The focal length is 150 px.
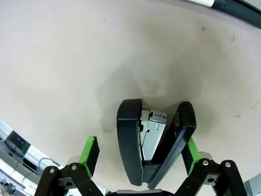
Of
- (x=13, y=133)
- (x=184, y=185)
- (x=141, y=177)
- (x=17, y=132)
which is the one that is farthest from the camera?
(x=13, y=133)

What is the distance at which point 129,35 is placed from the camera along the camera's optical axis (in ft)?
0.337

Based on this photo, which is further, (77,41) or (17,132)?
(17,132)

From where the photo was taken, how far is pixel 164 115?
0.126 m

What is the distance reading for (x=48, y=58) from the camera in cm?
11.9

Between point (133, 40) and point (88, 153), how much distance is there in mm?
95

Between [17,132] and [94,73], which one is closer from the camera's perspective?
[94,73]

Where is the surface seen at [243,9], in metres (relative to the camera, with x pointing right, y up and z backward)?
(0.082, 0.067, -0.070)

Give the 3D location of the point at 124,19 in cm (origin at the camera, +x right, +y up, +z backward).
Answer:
(-0.5, 5.8, -9.6)

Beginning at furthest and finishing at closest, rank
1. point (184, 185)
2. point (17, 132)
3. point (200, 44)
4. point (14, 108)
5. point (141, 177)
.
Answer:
point (17, 132) → point (14, 108) → point (141, 177) → point (200, 44) → point (184, 185)

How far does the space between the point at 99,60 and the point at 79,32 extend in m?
0.029

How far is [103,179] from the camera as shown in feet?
0.771

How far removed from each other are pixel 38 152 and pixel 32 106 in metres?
0.452

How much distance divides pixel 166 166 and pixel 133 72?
9.8 centimetres

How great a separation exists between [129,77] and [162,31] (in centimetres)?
4.6

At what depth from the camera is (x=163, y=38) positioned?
0.330 feet

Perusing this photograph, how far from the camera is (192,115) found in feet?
0.375

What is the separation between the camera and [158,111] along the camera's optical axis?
0.422 feet

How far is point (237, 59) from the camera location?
0.098m

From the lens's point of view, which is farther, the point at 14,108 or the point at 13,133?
the point at 13,133

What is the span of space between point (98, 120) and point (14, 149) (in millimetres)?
391

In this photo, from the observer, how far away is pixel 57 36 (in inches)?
4.22

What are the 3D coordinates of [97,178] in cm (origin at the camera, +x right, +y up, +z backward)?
(-5.8, -13.6, -23.6)
